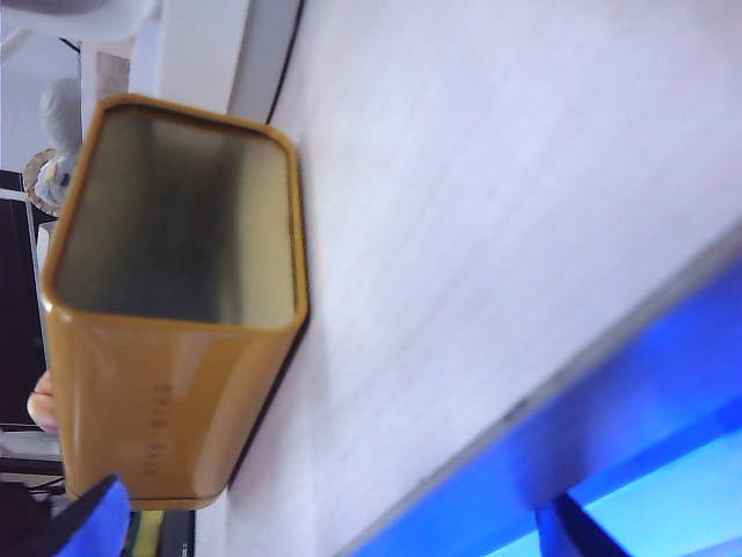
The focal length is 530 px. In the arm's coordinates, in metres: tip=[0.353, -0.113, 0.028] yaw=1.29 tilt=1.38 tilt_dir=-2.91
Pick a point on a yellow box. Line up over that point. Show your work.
Yellow box: at (174, 281)
Where the gripper would land: (352, 483)
Gap right in the picture: about -0.027 m
Gap up in the picture: about 0.046 m
Picture right, in the arm's axes = (cos(yaw), sin(yaw)) = (cos(1.29), sin(1.29)) = (0.277, 0.961)
Picture up, in the arm's axes = (-sin(yaw), cos(yaw)) = (-0.961, 0.277)
Move = gap right * picture right + gap up * picture up = -0.027 * (0.277, 0.961) + 0.046 * (-0.961, 0.277) = (-0.052, -0.013) m
New position = tip + move = (0.353, -0.113) + (-0.052, -0.013) = (0.301, -0.126) m
Distance to move = sqrt((-0.052)^2 + (-0.013)^2) = 0.054 m
Lined up already (within 0.02 m)? 0.054 >= 0.02, so no
